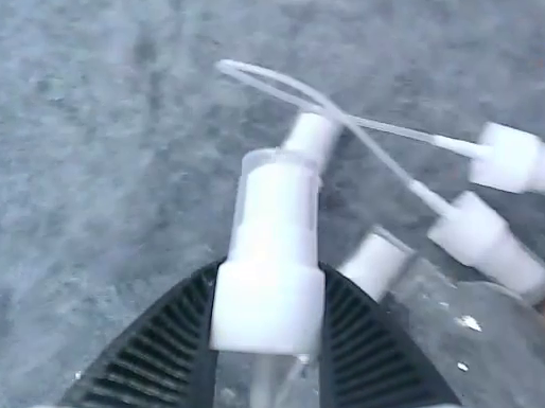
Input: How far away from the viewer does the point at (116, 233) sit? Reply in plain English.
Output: 0.220m from the camera.
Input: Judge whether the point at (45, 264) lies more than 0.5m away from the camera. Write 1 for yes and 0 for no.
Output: 0
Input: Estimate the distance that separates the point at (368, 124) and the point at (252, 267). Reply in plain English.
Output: Approximately 0.113m.
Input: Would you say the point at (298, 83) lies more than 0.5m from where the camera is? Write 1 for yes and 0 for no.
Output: 0
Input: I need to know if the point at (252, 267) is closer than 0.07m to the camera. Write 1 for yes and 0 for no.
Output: 0
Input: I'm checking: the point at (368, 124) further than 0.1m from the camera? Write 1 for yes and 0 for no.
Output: 1
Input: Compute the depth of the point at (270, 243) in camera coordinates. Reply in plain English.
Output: 0.118m, roughly.
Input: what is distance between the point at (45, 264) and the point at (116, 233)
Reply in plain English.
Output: About 0.036m apart.
